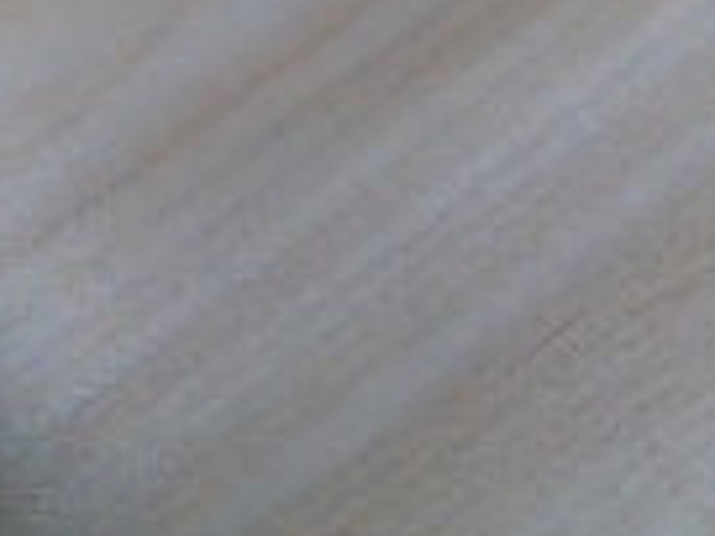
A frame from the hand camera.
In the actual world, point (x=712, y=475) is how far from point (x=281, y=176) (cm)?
Roughly 6.7cm

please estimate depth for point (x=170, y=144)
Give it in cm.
Roughly 15.7cm

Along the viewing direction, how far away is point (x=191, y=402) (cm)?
Roughly 14.3cm

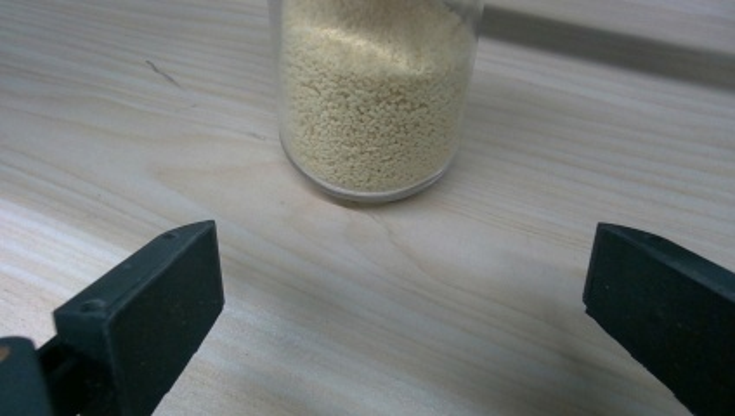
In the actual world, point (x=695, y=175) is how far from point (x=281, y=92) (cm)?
Roughly 21.9cm

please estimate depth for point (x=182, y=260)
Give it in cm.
Roughly 7.2cm

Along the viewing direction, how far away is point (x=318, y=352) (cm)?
Roughly 13.8cm

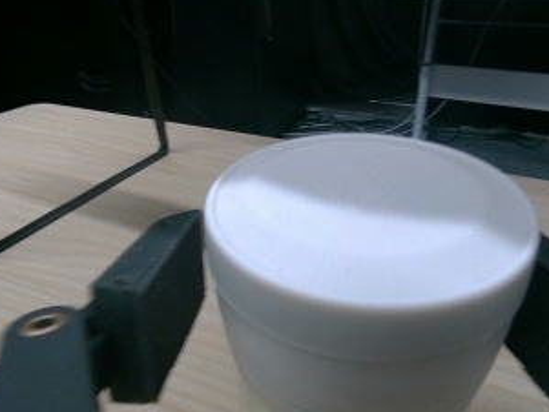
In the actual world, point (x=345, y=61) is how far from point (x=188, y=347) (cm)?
Roughly 213.3cm

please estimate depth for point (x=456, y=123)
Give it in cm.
Roughly 204.8cm

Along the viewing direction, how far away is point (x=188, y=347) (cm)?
Roughly 19.9cm

